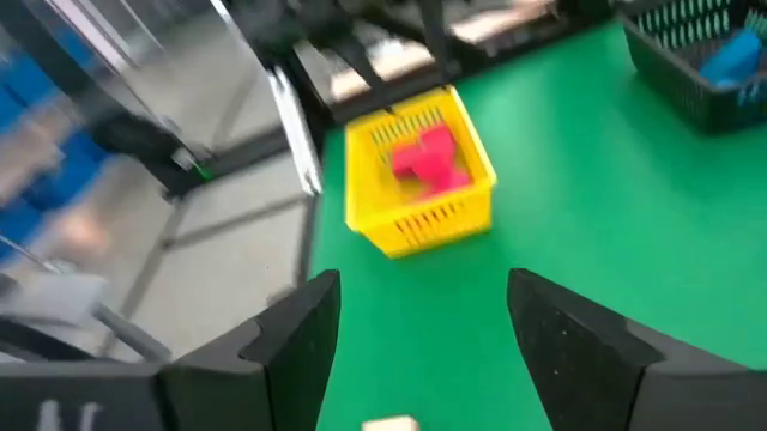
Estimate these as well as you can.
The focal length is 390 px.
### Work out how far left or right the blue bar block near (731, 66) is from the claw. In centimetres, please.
Right: 25.8cm

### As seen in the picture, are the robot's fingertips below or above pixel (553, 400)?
Above

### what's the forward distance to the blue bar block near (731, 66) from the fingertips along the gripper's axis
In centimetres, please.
22.6cm

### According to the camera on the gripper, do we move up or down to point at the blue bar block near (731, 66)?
Up

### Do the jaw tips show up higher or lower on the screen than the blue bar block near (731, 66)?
Lower

